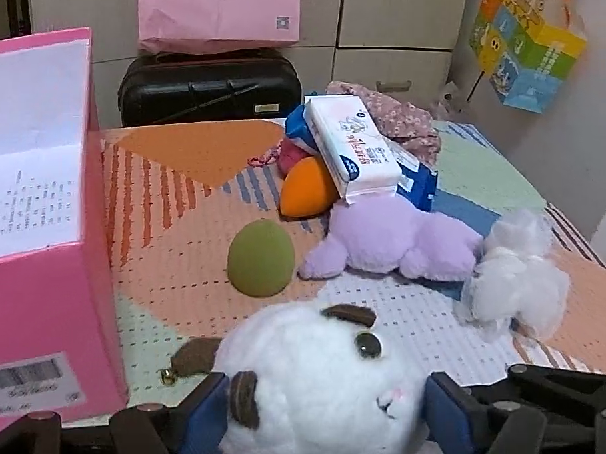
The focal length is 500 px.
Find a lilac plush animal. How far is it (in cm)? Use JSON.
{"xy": [379, 234], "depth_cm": 30.0}
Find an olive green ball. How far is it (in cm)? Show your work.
Pixel: (260, 267)
Edges: (261, 219), (261, 297)
Size in pixels = 297 - 219 = 78 px
True size: about 4.6 cm
Depth = focal length * true size / size in pixels = 500 * 4.6 / 78 = 29.5 cm
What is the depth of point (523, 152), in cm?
102.7
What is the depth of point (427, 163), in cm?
42.5
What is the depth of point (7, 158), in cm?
36.3
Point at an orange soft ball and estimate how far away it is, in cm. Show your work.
Pixel: (309, 192)
Edges: (293, 166), (314, 215)
Size in pixels = sqrt((314 - 293)^2 + (215 - 166)^2) = 53 px
True size: about 3.7 cm
Depth = focal length * true size / size in pixels = 500 * 3.7 / 53 = 34.9 cm
